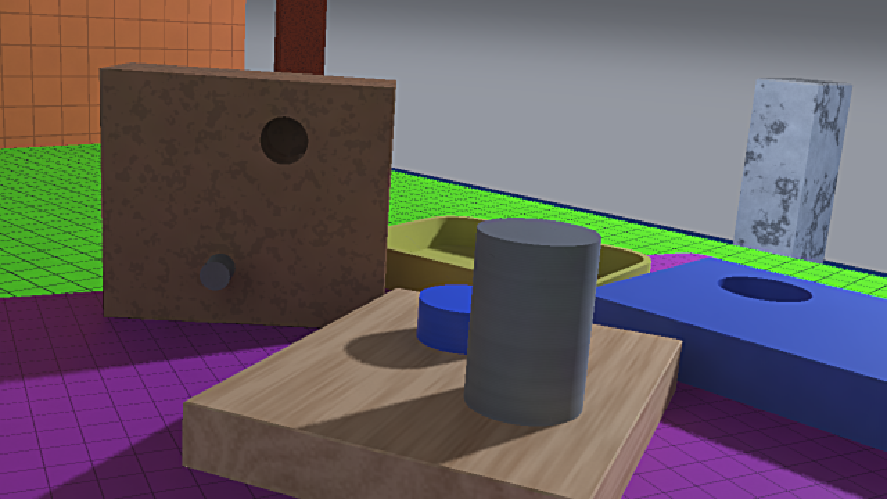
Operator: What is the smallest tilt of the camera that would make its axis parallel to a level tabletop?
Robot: about 14 deg
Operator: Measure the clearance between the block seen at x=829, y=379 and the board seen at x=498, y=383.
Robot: about 0.8cm
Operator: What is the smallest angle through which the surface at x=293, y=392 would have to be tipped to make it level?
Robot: about 0 deg
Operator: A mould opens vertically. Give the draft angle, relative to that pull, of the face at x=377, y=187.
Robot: about 0 deg
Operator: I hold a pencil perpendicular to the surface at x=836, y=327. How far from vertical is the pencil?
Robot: about 0 deg
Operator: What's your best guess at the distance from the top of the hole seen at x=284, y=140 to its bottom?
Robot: about 2.2cm
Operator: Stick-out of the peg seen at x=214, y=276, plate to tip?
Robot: about 1.2cm
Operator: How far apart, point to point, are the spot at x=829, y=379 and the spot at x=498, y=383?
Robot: about 11.6cm
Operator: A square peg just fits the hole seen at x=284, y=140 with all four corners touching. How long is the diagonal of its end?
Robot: about 1.7cm
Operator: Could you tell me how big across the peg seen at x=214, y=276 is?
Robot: about 1.0cm
